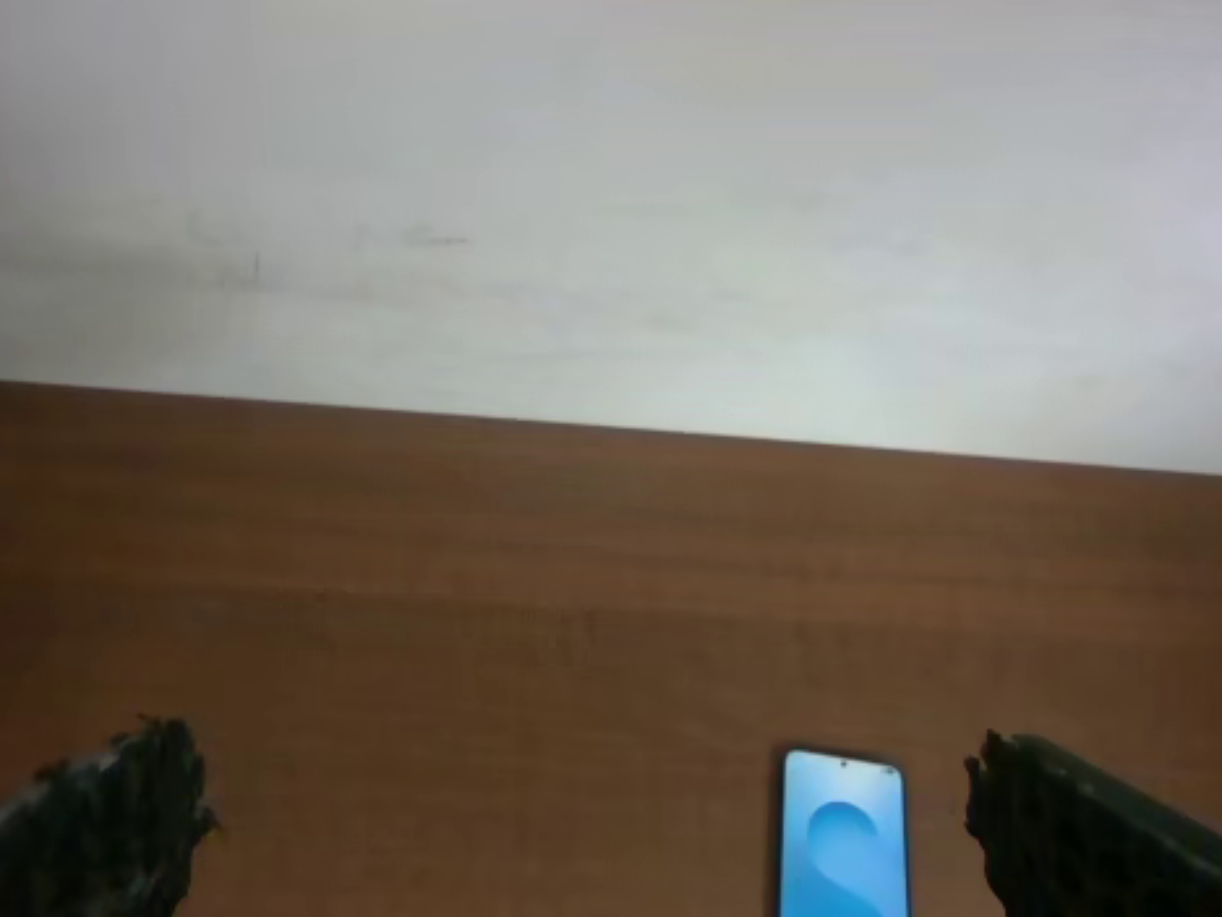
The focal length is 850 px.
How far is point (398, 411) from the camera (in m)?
0.639
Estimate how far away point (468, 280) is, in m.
0.525
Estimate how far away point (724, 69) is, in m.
0.403
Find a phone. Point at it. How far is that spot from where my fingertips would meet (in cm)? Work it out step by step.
Where the fingertips would meet: at (594, 772), depth ≈ 9.5 cm
Phone: at (842, 792), depth ≈ 51.0 cm
Ahead = object depth - fingertip depth = 51.0 - 9.5 = 41.5 cm
Right of the fingertips ≈ 14.5 cm
Down from the fingertips ≈ 16.0 cm
Distance = sqrt(ahead^2 + right^2 + down^2) = sqrt(41.5^2 + 14.5^2 + 16.0^2) = 46.8 cm
